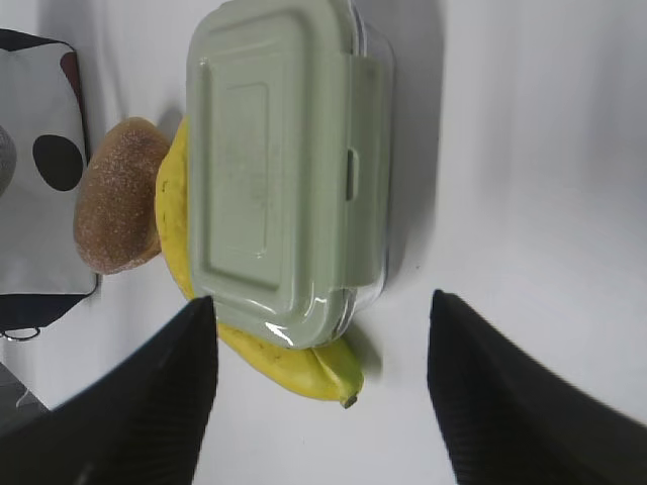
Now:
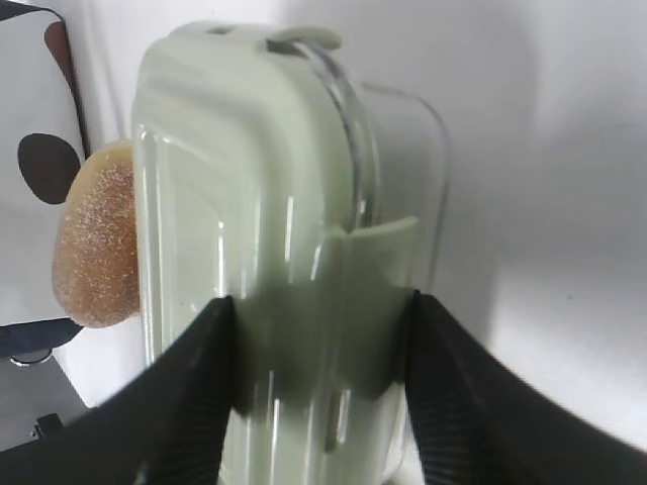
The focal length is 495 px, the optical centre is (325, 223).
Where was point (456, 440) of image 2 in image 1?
on the gripper
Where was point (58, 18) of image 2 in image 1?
[71, 50]
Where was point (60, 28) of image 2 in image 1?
[72, 57]
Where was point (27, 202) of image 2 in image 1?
[39, 189]
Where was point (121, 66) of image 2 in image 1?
[131, 76]
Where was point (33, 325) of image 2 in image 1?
[30, 298]
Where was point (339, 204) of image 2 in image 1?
[315, 49]
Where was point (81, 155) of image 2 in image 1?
[83, 156]
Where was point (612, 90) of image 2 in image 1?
[451, 18]
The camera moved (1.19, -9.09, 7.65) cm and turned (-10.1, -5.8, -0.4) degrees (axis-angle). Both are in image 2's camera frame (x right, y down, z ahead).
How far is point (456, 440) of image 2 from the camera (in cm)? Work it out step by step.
Match in image 1: it moves with the camera, so can't triangulate
Estimated depth: about 8.0 cm
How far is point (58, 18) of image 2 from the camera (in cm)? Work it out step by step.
Match in image 1: (71, 50)
Lens distortion: small
Corrected for the turn = (71, 50) rotated by (10.1, 5.8, 0.4) degrees = (116, -46)
Parallax in y = -46 - 18 = -64 px
Pixels from centre = -46 - 223 = -269 px
Depth = (focal length * move down - pixels from centre * move ahead) / parallax = (495 * (-9.09) - (-269) * 7.65) / (-64) = (-4499.55 - (-2057.85)) / (-64) = -2441.7 / (-64) = 38.2 cm
